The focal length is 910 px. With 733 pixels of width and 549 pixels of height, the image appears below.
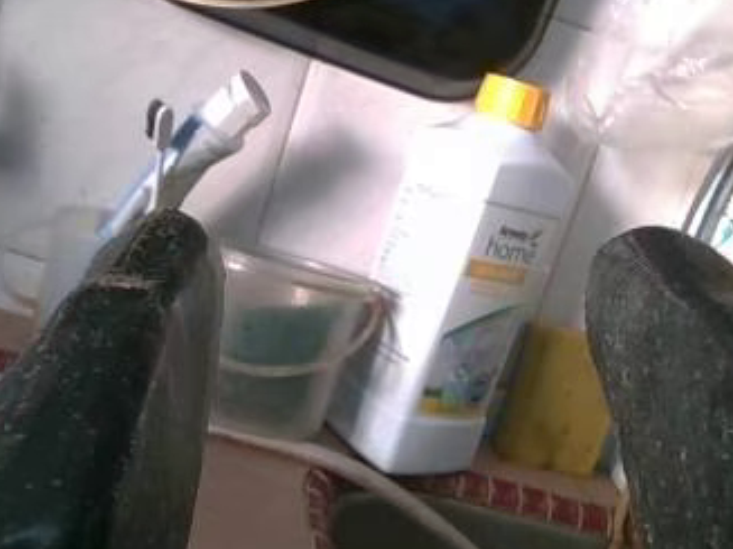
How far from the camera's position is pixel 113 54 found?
0.536 metres

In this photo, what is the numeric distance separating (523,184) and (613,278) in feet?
1.308

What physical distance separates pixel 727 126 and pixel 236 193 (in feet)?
1.019

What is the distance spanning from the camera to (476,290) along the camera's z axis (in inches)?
19.74

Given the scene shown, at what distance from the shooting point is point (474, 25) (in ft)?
1.696

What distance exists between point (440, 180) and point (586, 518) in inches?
9.05

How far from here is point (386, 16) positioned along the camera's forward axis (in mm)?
511

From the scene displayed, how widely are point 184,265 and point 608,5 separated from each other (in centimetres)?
54.4

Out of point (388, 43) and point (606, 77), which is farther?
point (606, 77)

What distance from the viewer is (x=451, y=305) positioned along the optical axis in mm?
498

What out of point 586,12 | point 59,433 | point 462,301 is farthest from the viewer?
point 586,12

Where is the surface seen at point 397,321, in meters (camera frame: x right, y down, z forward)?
(0.018, 0.026, 0.516)

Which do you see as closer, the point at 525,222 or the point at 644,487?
the point at 644,487

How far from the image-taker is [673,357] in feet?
0.275

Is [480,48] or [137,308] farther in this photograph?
[480,48]

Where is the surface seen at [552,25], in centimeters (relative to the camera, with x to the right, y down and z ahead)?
(11.9, -16.0, 57.2)

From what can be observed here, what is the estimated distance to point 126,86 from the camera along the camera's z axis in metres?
0.542

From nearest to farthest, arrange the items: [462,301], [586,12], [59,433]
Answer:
[59,433] → [462,301] → [586,12]

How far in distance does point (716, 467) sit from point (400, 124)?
513 mm

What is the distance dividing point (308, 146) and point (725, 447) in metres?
0.510

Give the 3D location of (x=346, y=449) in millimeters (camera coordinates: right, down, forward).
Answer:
(-12, 98, 521)

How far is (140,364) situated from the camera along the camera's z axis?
0.068 meters

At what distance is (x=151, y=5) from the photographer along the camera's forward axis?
0.532 meters
